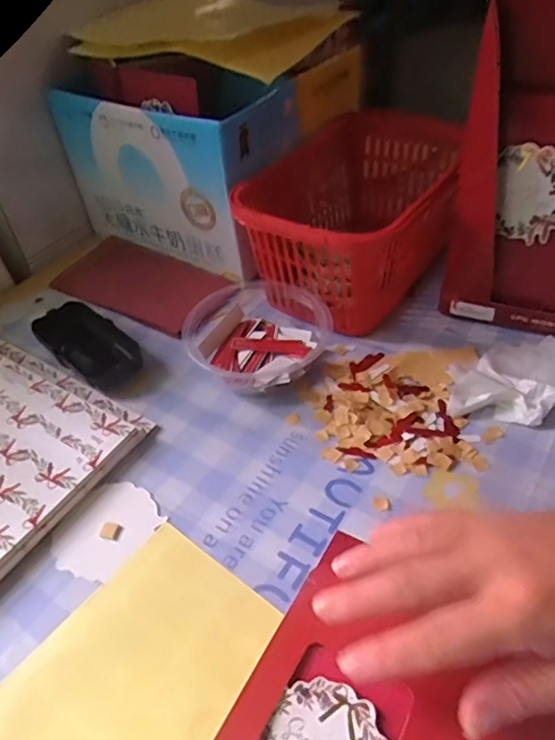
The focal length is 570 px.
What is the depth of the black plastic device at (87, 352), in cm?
49.2
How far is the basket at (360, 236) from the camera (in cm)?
53.2
